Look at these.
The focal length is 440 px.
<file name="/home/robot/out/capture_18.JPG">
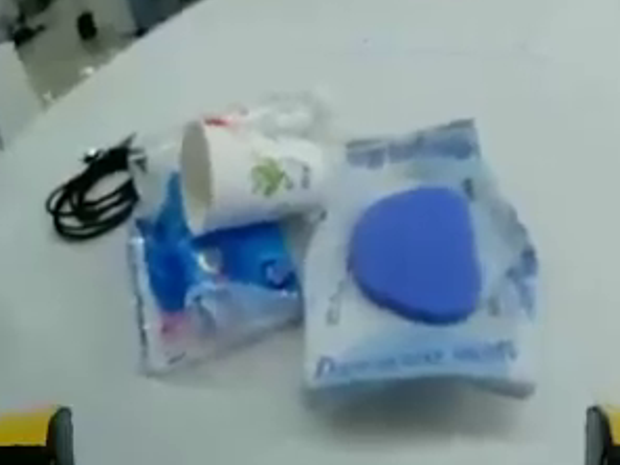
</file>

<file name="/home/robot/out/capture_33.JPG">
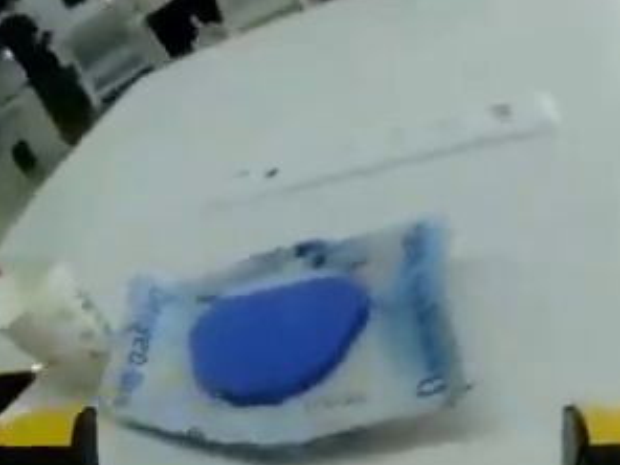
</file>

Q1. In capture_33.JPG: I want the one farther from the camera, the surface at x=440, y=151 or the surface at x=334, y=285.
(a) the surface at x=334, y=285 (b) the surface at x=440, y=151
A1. (b) the surface at x=440, y=151

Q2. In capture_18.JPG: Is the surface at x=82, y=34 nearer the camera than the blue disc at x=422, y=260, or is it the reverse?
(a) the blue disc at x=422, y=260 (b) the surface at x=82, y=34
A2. (a) the blue disc at x=422, y=260

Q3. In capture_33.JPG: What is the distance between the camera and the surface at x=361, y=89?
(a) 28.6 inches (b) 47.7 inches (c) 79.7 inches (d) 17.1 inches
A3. (d) 17.1 inches

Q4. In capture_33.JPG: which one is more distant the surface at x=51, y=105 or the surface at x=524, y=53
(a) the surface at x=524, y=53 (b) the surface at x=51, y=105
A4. (b) the surface at x=51, y=105

